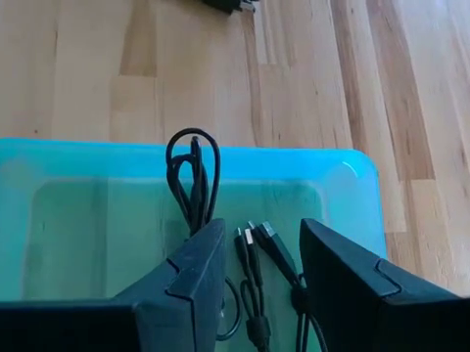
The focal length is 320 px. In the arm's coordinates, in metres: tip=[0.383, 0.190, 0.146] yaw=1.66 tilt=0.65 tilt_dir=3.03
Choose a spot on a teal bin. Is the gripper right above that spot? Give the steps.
Teal bin: at (6, 197)
Spot straight below the gripper: (222, 249)
Error right in the picture ≈ -0.148 m
Error up in the picture ≈ 0.031 m
Picture right, in the arm's axes = (cos(yaw), sin(yaw)) = (cos(1.66), sin(1.66)) = (-0.089, 0.996)
Picture up, in the arm's axes = (-sin(yaw), cos(yaw)) = (-0.996, -0.089)
Move = error right × picture right + error up × picture up = -0.148 × (-0.089, 0.996) + 0.031 × (-0.996, -0.089) = (-0.018, -0.150) m
Target = tip + move = (0.383, 0.190) + (-0.018, -0.150) = (0.365, 0.040) m
Length of the move = √((-0.018)² + (-0.150)²) = 0.151 m
Lined up (within 0.02 m)? 0.151 ≥ 0.02, so no
